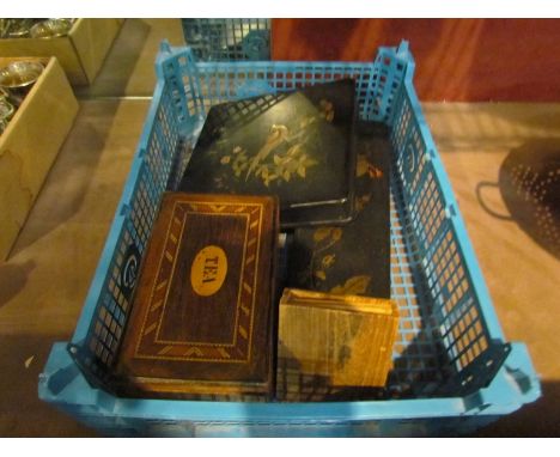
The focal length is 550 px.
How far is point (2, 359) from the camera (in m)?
0.652
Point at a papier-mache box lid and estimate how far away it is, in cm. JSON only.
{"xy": [282, 152], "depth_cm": 66.0}
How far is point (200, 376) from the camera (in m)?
0.461
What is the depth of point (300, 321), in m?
0.464
